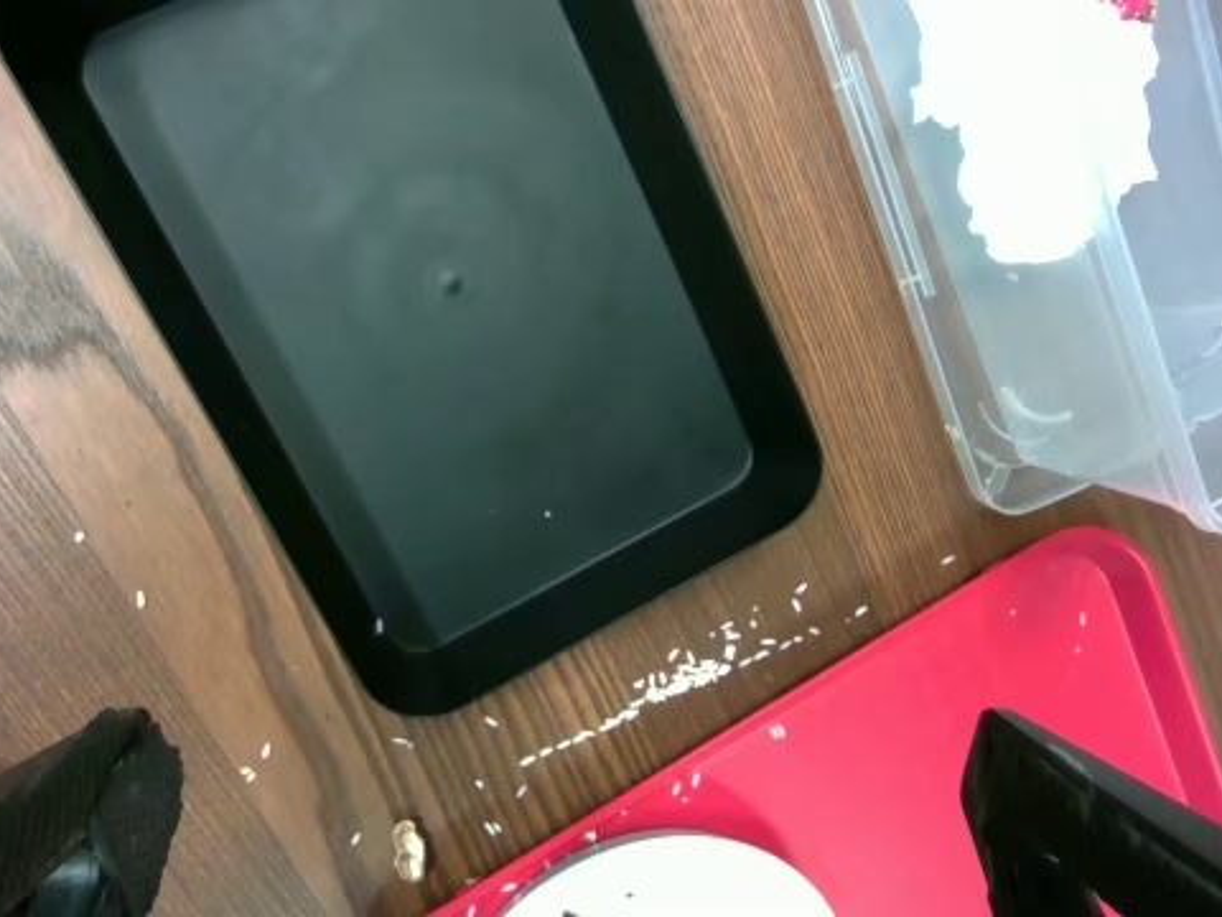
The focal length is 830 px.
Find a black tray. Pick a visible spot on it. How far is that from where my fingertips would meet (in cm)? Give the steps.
Where the fingertips would meet: at (563, 752), depth ~ 9.5 cm
Black tray: at (393, 177), depth ~ 30.3 cm
Ahead = object depth - fingertip depth = 30.3 - 9.5 = 20.8 cm
Right of the fingertips ~ -6.5 cm
Down from the fingertips ~ -13.8 cm
Total distance = sqrt(ahead**2 + right**2 + down**2) = sqrt(20.8**2 + (-6.5)**2 + (-13.8)**2) = 25.8 cm
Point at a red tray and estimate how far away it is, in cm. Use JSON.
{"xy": [828, 785], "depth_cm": 37.5}
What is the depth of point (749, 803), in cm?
36.8
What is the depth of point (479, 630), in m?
0.328
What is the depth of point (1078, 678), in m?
0.397
